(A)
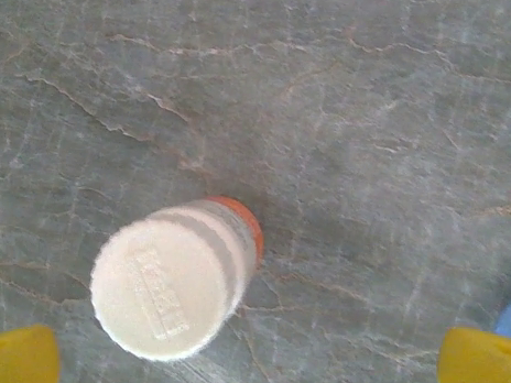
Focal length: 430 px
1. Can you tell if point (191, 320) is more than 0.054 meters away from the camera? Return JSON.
{"value": true}
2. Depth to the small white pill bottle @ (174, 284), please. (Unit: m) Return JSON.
{"value_m": 0.121}
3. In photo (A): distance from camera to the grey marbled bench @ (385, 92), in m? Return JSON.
{"value_m": 0.189}
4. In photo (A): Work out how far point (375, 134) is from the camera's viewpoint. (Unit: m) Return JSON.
{"value_m": 0.191}
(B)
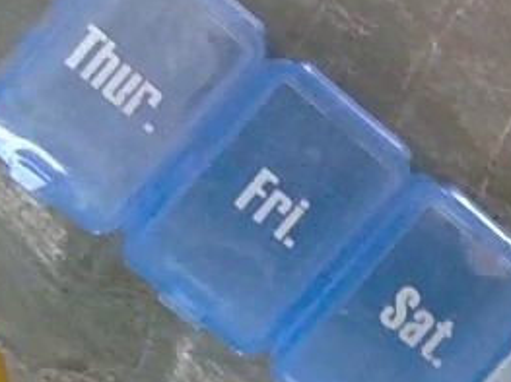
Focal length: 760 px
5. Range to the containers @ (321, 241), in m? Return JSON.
{"value_m": 0.117}
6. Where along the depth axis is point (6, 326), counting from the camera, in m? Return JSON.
{"value_m": 0.142}
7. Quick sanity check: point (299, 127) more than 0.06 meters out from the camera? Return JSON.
{"value": true}
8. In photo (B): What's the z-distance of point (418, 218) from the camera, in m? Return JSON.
{"value_m": 0.116}
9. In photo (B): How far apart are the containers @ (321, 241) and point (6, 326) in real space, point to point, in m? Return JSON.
{"value_m": 0.059}
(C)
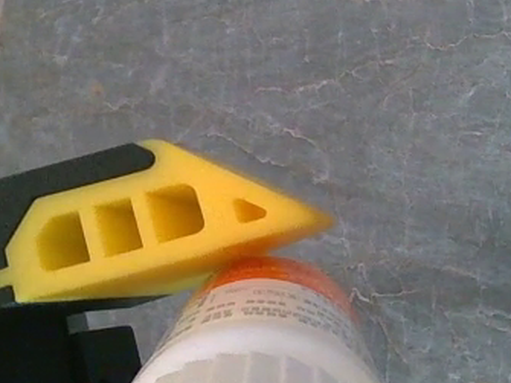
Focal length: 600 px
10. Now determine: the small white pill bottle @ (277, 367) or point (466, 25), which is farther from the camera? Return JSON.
{"value": "point (466, 25)"}
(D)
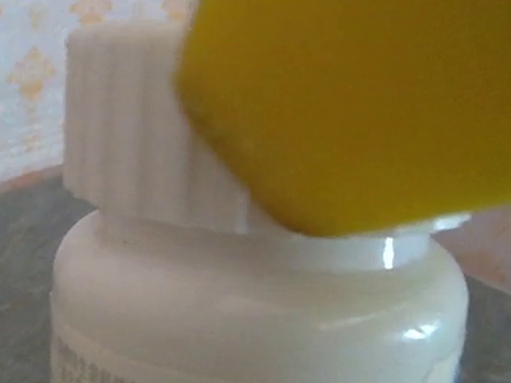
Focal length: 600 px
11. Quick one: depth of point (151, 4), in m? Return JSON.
{"value_m": 0.672}
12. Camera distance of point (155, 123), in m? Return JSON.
{"value_m": 0.052}
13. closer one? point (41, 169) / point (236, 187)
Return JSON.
{"value": "point (236, 187)"}
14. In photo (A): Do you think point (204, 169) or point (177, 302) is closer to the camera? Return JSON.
{"value": "point (177, 302)"}
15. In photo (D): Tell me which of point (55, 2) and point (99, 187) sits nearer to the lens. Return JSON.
{"value": "point (99, 187)"}
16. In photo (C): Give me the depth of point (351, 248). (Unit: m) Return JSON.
{"value_m": 0.326}
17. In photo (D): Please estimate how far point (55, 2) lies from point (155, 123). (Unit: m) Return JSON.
{"value_m": 0.558}
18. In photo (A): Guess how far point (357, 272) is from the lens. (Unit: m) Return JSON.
{"value_m": 0.195}
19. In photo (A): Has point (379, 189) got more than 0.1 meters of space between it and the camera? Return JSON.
{"value": true}
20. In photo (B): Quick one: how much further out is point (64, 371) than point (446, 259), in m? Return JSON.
{"value_m": 0.027}
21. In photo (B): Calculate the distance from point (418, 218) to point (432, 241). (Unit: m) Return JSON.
{"value_m": 0.004}
